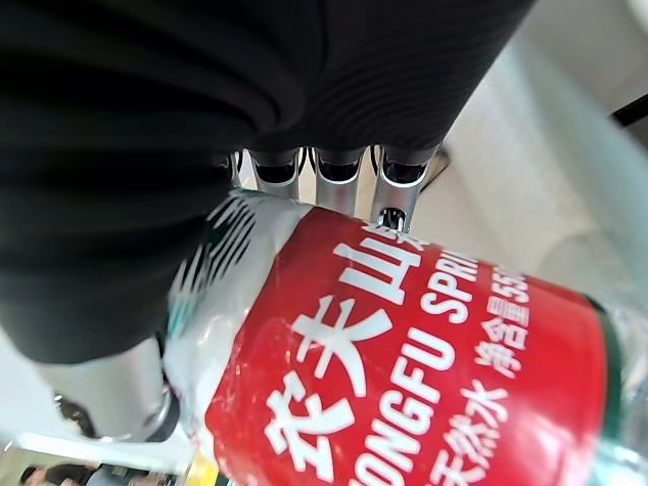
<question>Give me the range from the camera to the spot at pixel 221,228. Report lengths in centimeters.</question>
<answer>The depth is 8.6 centimetres.</answer>
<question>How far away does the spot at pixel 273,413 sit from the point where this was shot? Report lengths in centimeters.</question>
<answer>The camera is 6.7 centimetres from the spot at pixel 273,413.</answer>
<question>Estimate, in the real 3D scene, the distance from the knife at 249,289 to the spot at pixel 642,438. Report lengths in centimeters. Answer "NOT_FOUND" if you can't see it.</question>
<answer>NOT_FOUND</answer>
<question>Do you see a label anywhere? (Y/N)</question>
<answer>Y</answer>
